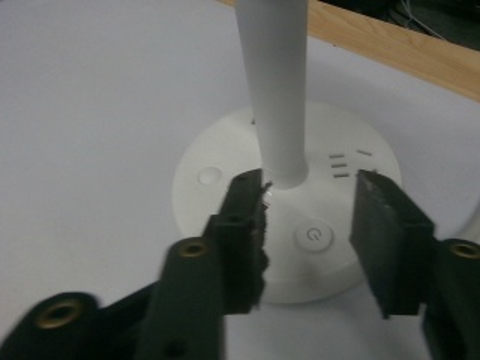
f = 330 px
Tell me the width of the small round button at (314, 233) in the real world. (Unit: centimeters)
1.6 cm
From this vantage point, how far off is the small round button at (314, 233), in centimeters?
14.2 cm
